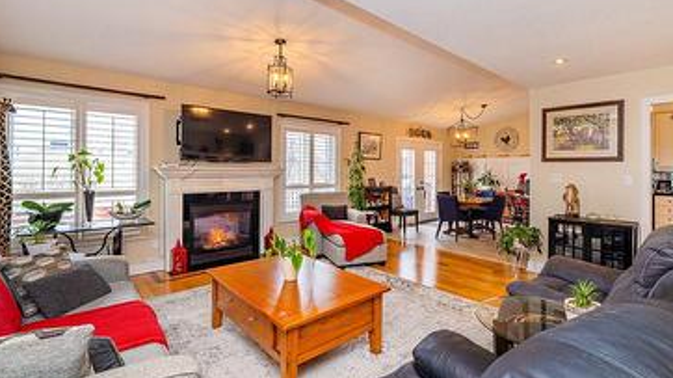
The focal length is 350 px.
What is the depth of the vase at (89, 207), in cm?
356.3
